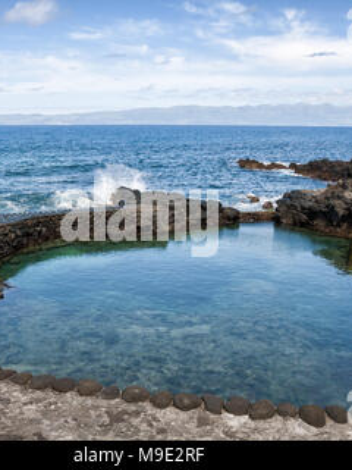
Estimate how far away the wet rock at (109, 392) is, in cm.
776.0
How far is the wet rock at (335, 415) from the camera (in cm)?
689.8
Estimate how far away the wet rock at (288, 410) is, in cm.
705.7
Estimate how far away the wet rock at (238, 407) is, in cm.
718.6
